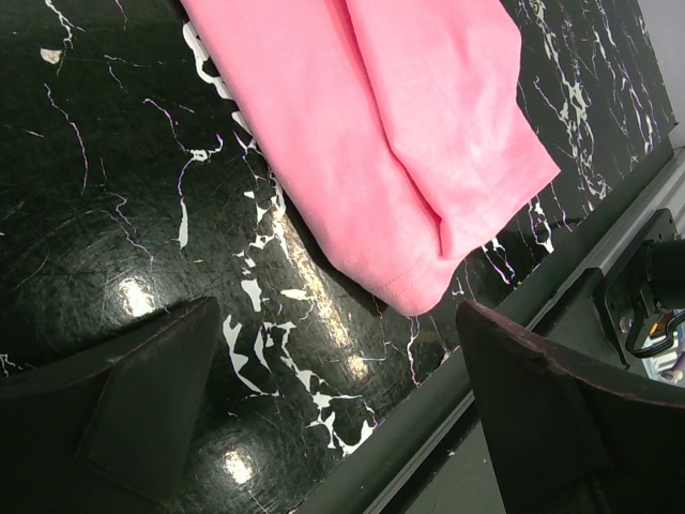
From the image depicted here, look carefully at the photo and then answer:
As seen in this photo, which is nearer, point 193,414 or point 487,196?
point 193,414

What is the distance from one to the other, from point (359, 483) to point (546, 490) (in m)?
0.14

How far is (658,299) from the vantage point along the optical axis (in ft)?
1.20

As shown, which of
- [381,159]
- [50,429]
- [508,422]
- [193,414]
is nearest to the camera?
[50,429]

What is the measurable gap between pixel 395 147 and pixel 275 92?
0.07 metres

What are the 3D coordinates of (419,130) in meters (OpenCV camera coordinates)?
(0.039, -0.069, 0.219)

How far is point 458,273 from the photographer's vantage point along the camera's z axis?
0.820ft

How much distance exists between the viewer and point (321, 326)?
19.2cm

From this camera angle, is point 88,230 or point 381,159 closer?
point 88,230

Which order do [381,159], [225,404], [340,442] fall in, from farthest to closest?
1. [381,159]
2. [340,442]
3. [225,404]

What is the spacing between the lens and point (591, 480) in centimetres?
7.3

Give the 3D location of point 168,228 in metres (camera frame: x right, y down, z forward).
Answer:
(-0.067, -0.012, 0.159)

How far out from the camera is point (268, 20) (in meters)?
0.19

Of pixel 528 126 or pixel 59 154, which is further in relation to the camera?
pixel 528 126

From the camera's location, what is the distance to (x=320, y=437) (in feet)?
0.60

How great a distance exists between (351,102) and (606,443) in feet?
0.60

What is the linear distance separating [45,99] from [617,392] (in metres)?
0.18

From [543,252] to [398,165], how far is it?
6.20 inches

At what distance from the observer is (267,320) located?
0.18 meters

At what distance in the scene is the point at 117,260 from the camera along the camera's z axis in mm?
148

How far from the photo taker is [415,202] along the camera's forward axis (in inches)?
8.31

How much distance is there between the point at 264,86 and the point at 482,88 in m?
0.15

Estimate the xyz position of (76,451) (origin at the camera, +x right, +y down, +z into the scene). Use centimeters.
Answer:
(-4.8, 3.4, 7.4)
